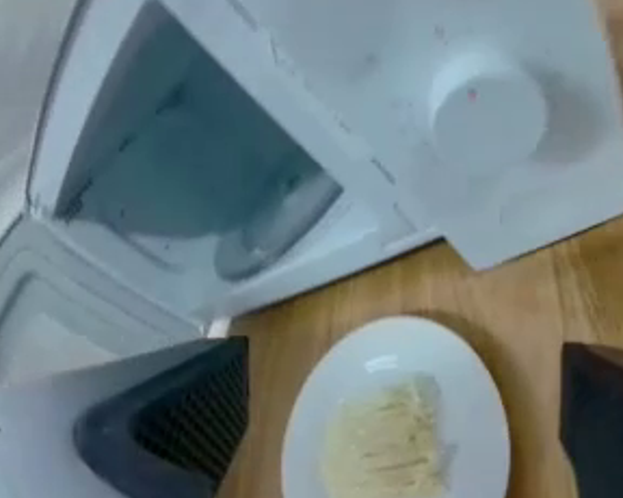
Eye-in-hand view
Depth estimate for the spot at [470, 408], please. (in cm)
14.9 cm

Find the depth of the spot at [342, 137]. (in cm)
15.4 cm

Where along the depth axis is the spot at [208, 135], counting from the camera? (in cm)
45.8 cm

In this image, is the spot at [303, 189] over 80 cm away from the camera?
no

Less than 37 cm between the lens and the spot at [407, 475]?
yes

